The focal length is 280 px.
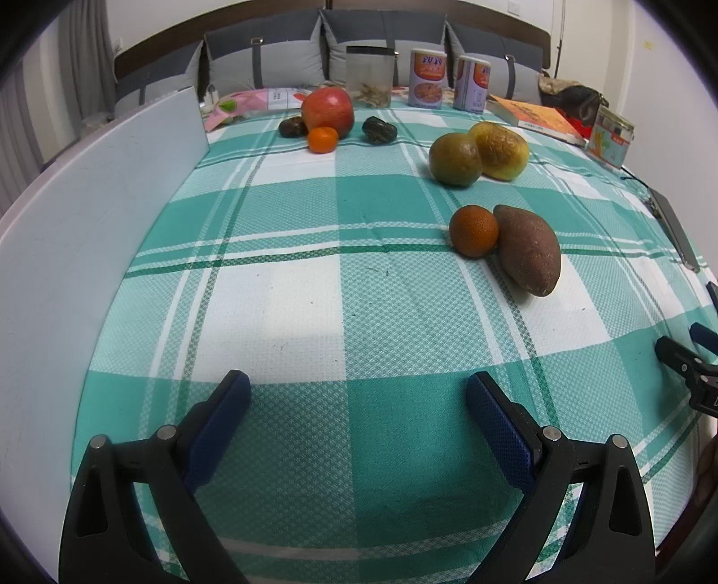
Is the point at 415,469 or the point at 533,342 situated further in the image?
the point at 533,342

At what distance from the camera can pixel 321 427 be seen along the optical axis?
102mm

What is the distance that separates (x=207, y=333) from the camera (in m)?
0.13

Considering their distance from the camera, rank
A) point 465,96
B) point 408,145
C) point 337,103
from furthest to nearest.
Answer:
point 465,96 > point 408,145 > point 337,103

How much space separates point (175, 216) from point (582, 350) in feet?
1.04

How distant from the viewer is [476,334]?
126 millimetres

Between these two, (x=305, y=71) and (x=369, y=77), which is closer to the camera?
(x=369, y=77)

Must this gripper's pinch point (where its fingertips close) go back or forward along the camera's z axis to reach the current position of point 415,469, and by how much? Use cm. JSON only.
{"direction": "back", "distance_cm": 4.1}

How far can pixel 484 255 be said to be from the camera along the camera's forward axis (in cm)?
16.1

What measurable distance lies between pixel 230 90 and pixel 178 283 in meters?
1.24

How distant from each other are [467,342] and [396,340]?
0.03m

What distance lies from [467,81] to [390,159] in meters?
0.34

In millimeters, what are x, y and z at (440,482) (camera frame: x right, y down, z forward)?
(33, 71, 86)

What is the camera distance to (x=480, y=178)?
0.23m

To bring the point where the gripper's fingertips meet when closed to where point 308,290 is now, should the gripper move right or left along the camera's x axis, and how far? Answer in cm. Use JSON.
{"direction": "left", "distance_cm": 2.5}

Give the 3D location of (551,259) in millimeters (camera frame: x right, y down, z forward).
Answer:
(101, -19, 116)

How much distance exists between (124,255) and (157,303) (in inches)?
2.68

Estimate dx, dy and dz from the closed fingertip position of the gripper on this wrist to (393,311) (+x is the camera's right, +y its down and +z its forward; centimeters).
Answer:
(1.9, -2.8, 0.5)

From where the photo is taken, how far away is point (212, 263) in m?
0.16

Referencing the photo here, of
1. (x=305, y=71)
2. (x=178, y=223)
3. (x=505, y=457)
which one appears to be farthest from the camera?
(x=305, y=71)

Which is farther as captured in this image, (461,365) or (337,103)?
(337,103)

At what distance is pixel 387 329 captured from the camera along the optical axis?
0.13 meters

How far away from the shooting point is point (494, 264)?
156 millimetres

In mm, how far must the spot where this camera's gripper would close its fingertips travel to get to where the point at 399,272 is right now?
59

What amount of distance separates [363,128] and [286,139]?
0.10m

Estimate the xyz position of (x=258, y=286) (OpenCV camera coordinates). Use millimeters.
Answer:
(-54, -6, 148)

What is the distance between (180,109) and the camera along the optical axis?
0.21 metres
